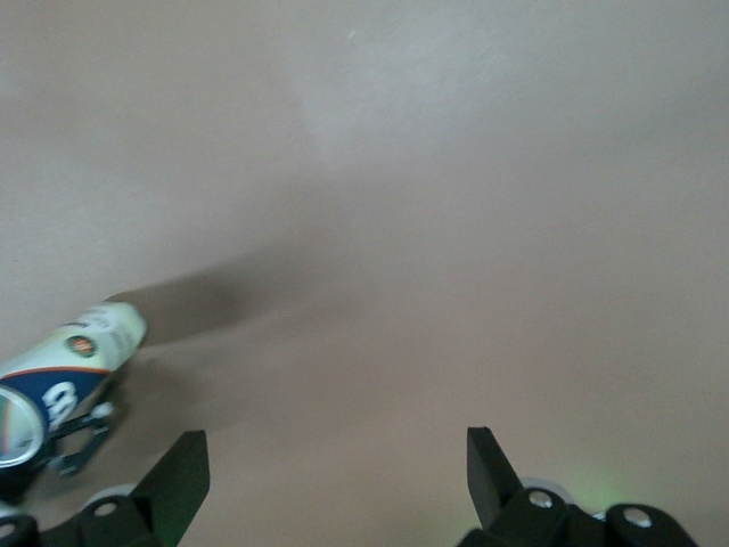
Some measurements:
Question: Find the can. Give the pixel, then the depth in millimeters.
Answer: 72,357, 411 mm

